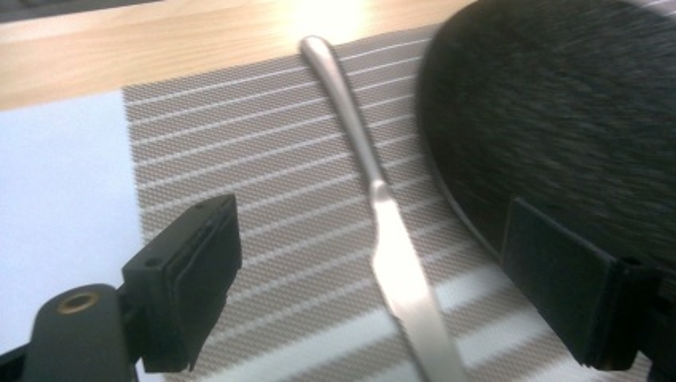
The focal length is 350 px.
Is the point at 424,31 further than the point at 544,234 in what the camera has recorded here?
Yes

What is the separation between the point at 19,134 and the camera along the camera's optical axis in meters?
0.166

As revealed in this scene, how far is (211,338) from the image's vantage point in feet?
0.443

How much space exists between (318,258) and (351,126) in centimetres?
7.2

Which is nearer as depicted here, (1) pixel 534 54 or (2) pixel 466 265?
(2) pixel 466 265

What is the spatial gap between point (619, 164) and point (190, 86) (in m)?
0.224

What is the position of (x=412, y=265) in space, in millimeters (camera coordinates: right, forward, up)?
(33, 153, -33)

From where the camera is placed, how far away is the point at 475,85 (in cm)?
18.2

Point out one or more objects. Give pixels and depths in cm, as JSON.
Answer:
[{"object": "silver table knife", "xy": [383, 215], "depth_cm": 16.2}, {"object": "black textured plate", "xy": [549, 120], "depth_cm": 18.1}]

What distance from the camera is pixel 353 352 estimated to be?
0.136 meters

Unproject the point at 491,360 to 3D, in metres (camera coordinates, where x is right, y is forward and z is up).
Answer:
(0.062, 0.139, -0.068)

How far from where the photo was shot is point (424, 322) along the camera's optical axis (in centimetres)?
14.3

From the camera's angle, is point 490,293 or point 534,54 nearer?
point 490,293

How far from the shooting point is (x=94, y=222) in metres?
0.151

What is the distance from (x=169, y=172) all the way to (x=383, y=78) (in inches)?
4.89

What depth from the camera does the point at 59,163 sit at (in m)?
0.162

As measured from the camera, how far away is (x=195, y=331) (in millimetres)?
69

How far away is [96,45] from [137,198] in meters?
0.103
